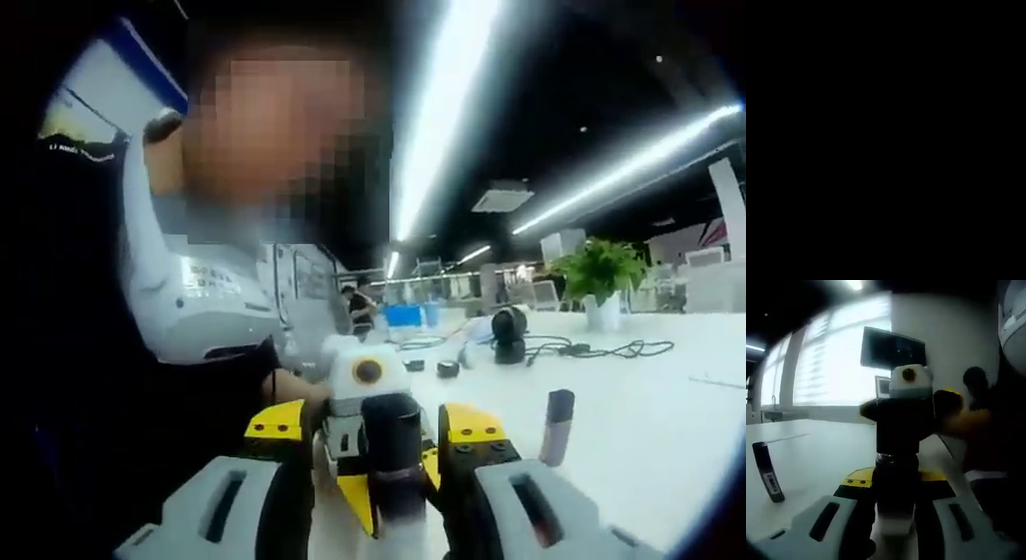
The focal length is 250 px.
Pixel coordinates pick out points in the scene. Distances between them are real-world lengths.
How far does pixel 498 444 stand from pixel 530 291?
375.8 centimetres

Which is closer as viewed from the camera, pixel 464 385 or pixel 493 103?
pixel 464 385

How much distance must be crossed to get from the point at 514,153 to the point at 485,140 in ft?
1.650

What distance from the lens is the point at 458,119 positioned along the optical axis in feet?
6.873

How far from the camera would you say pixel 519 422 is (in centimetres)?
26.7

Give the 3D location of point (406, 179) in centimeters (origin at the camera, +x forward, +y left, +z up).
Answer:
(319.0, -30.9, 152.0)

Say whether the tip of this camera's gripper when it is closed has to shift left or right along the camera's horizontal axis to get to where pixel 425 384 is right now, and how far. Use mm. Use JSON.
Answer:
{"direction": "right", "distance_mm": 81}

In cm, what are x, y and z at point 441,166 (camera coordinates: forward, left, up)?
(301.3, -77.9, 166.6)

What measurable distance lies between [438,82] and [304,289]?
3.297 m

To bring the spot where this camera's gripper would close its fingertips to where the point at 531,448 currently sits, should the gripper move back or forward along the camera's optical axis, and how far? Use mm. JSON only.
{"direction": "forward", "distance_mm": 73}

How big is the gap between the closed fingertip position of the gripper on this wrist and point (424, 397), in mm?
351

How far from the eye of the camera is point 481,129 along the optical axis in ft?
7.207

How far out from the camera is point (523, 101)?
1615 millimetres

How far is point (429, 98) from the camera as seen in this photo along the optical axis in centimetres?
173.3

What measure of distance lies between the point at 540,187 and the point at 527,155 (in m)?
0.926

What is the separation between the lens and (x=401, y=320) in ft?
4.825

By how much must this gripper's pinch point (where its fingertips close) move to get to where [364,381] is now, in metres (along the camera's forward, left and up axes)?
(0.088, 0.029, -0.031)

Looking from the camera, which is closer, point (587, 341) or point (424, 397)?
point (424, 397)

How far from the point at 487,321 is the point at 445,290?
193.45 inches

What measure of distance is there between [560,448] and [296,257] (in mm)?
3783

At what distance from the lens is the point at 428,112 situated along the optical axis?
6.268ft

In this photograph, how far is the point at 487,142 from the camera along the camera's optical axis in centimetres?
241.6

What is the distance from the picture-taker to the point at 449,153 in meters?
2.714

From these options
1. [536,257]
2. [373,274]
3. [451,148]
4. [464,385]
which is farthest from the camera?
[373,274]

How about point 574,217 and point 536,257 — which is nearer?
point 574,217

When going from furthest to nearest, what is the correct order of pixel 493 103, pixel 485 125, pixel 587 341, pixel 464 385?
1. pixel 485 125
2. pixel 493 103
3. pixel 587 341
4. pixel 464 385

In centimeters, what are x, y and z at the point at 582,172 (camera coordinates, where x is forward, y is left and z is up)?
(249.9, -297.4, 173.1)
